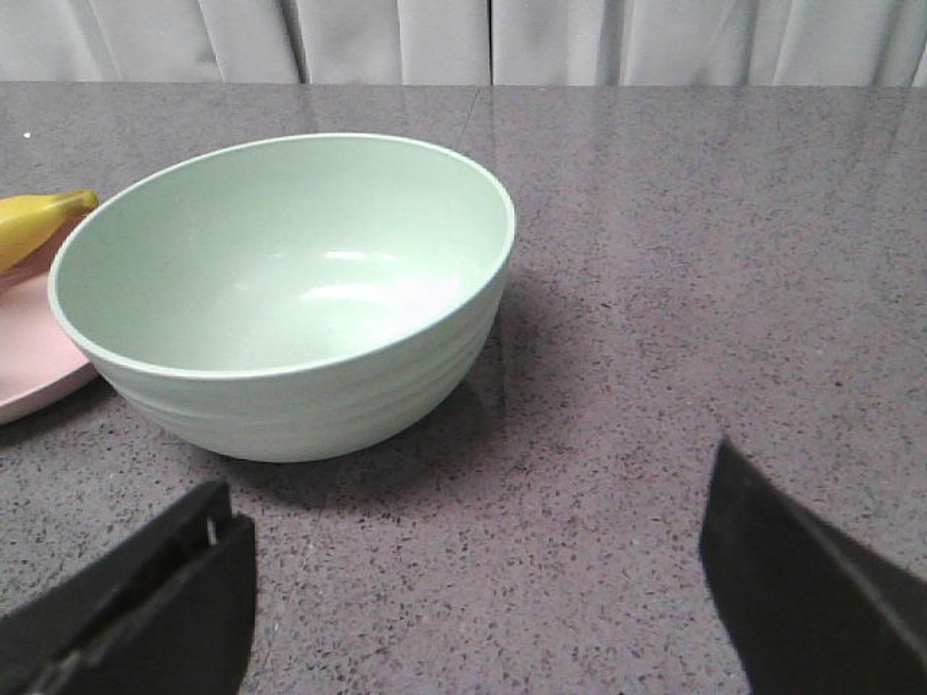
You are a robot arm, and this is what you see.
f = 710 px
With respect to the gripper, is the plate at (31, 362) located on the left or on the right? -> The answer is left.
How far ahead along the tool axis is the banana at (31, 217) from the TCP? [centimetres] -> Roughly 34.5 centimeters ahead of the tips.
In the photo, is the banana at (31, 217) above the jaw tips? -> Yes.
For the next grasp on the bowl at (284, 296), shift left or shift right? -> Left, that's it.
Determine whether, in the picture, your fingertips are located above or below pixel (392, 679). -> In the picture, the fingertips are above pixel (392, 679).
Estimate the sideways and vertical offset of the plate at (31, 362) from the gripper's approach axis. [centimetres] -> Move the gripper 24.0 centimeters left and 8.4 centimeters down.
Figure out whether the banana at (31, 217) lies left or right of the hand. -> Left for the banana at (31, 217).
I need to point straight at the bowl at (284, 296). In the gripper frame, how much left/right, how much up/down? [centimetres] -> To center the bowl at (284, 296) on the tool axis, the gripper moves 10.4 centimeters left and 5.2 centimeters down.
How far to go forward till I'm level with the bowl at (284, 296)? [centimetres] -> 28.6 centimeters ahead.
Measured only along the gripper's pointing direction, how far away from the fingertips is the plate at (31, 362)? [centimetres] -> 26.4 centimeters.
